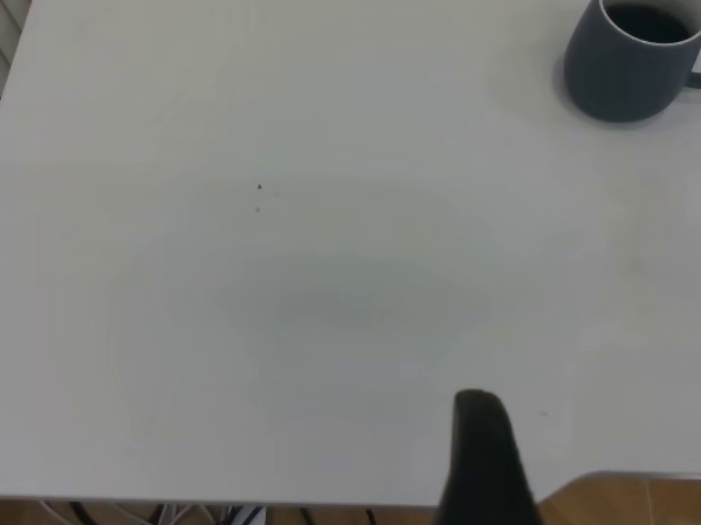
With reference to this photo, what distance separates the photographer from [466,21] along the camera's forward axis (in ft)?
1.983

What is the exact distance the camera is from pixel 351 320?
1.586 ft

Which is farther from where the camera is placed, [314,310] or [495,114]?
[495,114]

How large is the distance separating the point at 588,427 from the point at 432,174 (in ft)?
0.691

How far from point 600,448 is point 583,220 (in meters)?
0.164

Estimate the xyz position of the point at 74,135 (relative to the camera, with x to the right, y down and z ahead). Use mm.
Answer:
(-211, -98, 559)

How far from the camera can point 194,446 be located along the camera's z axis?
17.60 inches

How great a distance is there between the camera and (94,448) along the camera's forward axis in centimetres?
44.8

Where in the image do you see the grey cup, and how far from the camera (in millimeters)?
(637,59), 497 millimeters

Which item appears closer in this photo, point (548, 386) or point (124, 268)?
point (548, 386)

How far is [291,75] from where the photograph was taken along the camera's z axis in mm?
583

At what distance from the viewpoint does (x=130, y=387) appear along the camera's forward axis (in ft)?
1.526

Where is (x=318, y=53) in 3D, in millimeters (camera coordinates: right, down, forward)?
(-26, -171, 592)

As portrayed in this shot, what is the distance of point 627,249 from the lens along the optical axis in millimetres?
504

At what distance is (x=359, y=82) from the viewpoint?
578 mm

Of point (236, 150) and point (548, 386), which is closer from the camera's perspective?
point (548, 386)

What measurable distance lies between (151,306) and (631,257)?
33.3cm

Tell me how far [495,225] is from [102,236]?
28.1cm
